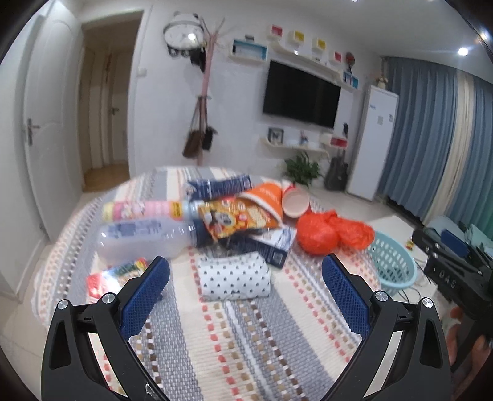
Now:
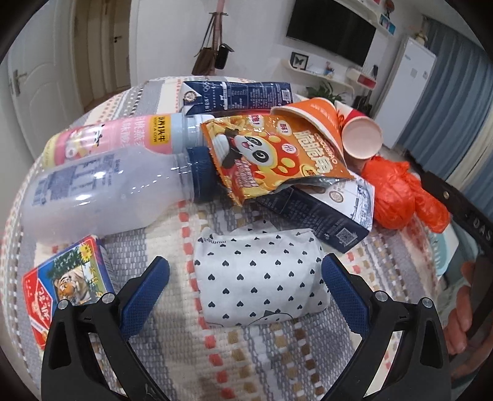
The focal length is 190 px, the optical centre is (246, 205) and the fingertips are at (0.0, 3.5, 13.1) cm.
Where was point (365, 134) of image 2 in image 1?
[298, 200]
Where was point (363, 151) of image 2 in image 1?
[297, 210]
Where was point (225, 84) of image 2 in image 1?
[209, 182]
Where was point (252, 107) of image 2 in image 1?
[225, 194]
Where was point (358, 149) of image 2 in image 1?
[294, 210]
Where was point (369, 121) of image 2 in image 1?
[300, 191]
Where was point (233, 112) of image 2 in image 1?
[214, 198]
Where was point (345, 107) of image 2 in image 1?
[286, 185]
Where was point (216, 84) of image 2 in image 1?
[204, 182]
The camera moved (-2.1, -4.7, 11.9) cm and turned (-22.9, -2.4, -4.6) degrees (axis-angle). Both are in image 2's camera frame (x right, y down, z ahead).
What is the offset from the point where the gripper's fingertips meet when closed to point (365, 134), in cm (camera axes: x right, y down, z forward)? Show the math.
Same point in image 1: (298, 200)
Lens distortion: too large to triangulate
Estimated depth ~ 16.6 cm
Right of the camera ~ 12.9 cm
Down from the camera ~ -7.7 cm
Offset = (right, down, depth) - fingertips = (12.9, -7.7, 16.6) - (0.0, 3.5, 13.1) = (12.9, -11.2, 3.5) cm
Between the fingers? no
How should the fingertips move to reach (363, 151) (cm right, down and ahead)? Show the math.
Same point in image 1: (297, 210)
Lens distortion: too large to triangulate
Estimated depth ~ 17.5 cm
Right of the camera ~ 12.9 cm
Down from the camera ~ -5.9 cm
Offset = (right, down, depth) - fingertips = (12.9, -5.9, 17.5) - (0.0, 3.5, 13.1) = (12.9, -9.4, 4.4) cm
Between the fingers? no
